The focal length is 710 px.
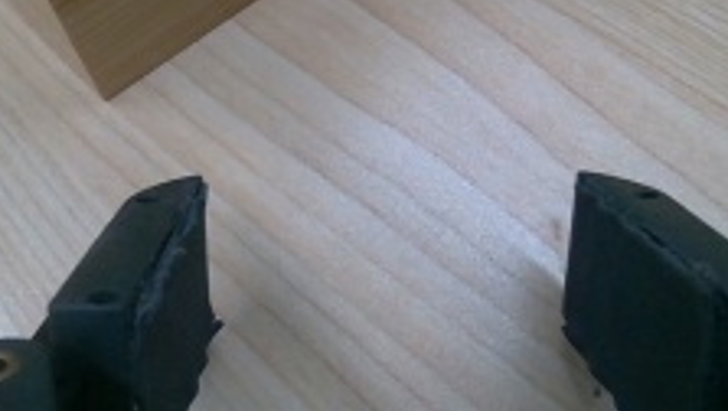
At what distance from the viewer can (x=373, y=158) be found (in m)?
0.12

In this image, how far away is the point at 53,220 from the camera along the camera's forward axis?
0.12 meters

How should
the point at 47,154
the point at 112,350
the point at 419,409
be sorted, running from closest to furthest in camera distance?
the point at 112,350, the point at 419,409, the point at 47,154

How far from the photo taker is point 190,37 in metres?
0.13

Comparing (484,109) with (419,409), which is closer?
(419,409)

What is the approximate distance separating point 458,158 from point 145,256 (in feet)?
0.21

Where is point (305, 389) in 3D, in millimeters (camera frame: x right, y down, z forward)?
(-9, 27, 104)

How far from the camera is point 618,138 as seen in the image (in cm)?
12.4

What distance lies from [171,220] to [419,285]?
1.77 inches

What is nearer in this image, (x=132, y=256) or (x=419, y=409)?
(x=132, y=256)

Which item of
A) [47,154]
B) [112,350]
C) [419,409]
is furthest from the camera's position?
[47,154]

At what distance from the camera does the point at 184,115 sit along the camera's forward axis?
0.419 ft

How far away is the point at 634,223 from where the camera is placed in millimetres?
79

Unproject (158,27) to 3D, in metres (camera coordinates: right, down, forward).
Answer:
(-0.038, -0.032, 0.126)

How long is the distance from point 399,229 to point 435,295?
1.2 centimetres

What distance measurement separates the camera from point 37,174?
122mm

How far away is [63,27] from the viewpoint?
0.11 m

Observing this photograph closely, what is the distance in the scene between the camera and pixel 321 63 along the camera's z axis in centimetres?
13.3

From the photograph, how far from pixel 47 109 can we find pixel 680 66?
11.7 centimetres

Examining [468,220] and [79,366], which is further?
[468,220]

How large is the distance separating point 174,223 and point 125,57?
57 mm

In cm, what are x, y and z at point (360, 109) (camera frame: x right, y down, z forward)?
(-0.1, -1.7, 12.8)
